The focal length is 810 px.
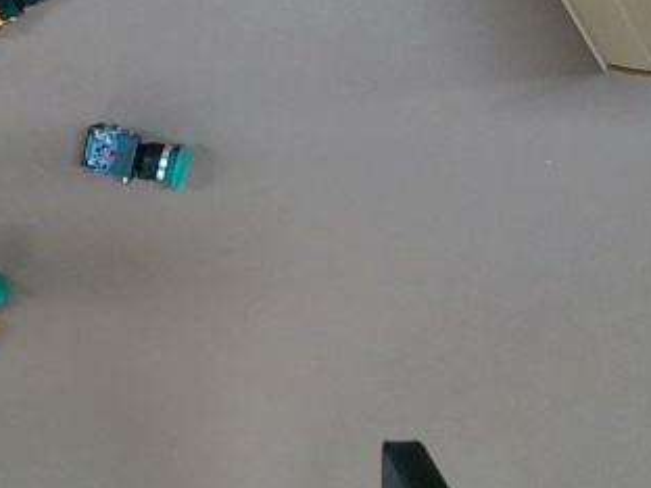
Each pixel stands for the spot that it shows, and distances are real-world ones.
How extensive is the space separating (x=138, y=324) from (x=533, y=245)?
1.087 feet

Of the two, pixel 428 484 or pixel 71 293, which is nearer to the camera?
pixel 428 484

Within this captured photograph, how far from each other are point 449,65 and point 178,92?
214 millimetres

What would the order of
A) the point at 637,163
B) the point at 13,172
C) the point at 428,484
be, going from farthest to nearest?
the point at 637,163 → the point at 13,172 → the point at 428,484

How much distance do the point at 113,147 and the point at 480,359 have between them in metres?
0.356

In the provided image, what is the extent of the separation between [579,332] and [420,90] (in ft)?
0.810

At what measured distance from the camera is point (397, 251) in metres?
0.683

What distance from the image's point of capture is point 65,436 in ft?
2.286

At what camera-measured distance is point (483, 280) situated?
699 mm

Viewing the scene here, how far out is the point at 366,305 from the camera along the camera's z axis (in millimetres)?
693

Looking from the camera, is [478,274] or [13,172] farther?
[478,274]

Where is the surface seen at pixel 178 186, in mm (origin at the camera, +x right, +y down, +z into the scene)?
(-119, -46, 645)

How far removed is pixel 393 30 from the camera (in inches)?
24.79

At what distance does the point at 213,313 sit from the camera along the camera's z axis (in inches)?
26.76

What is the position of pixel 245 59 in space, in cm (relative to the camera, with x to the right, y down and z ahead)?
(-6.3, -14.5, 62.2)

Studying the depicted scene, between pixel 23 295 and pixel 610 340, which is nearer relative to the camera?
pixel 23 295

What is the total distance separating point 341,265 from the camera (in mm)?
681

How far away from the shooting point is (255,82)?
2.061 ft

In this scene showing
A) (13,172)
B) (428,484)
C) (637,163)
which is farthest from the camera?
(637,163)

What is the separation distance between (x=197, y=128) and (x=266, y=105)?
2.27 inches

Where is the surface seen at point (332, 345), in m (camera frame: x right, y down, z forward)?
(0.004, 0.084, 0.700)

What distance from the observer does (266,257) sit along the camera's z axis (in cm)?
67.1

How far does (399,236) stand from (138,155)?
0.222m
